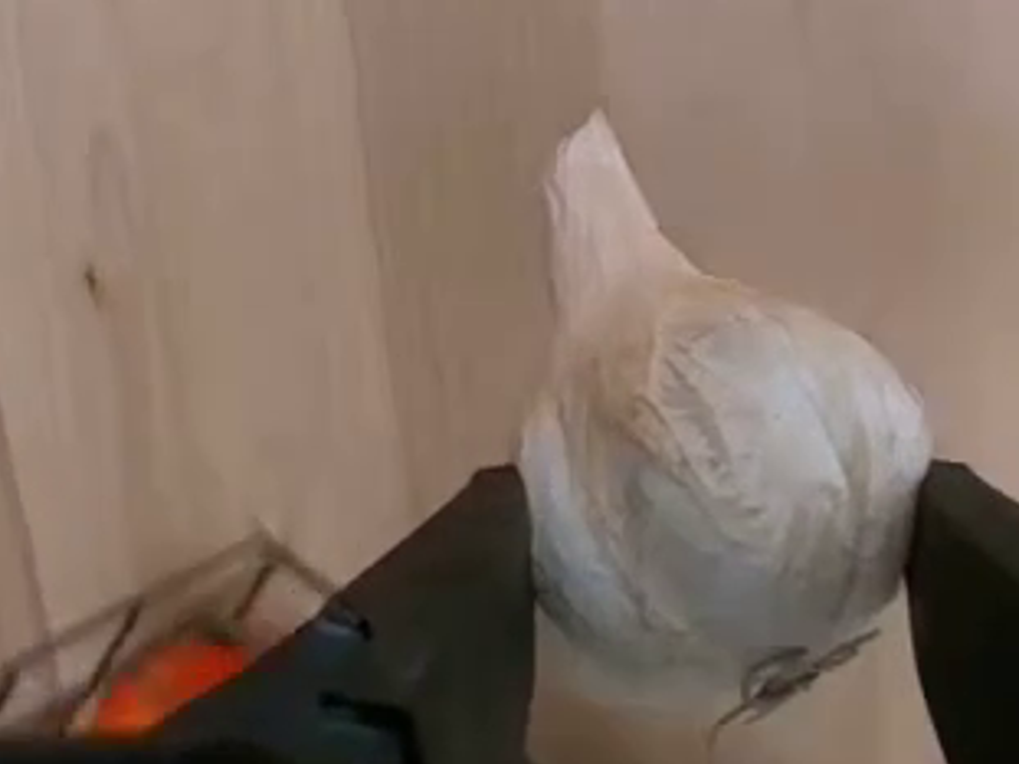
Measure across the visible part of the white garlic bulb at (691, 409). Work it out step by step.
Real size: about 3.9 cm
Edges: (538, 393), (929, 436)
Size in the image = sqrt((929 - 538)^2 + (436 - 393)^2) = 393 px
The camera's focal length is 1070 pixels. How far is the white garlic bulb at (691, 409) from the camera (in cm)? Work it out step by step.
Depth = focal length * real size / size in the image = 1070 * 3.9 / 393 = 10.6 cm
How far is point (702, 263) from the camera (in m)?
0.191
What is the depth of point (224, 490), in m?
0.226
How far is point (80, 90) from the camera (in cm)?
20.9
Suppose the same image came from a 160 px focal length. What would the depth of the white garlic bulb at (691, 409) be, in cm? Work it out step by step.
Depth = focal length * real size / size in the image = 160 * 3.9 / 393 = 1.6 cm
